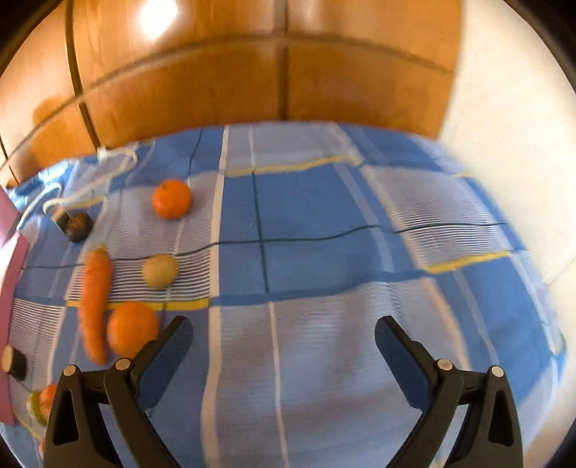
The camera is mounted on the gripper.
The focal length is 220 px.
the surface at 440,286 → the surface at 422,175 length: 17.5 cm
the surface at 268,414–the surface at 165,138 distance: 40.3 cm
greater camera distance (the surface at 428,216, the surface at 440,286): the surface at 428,216
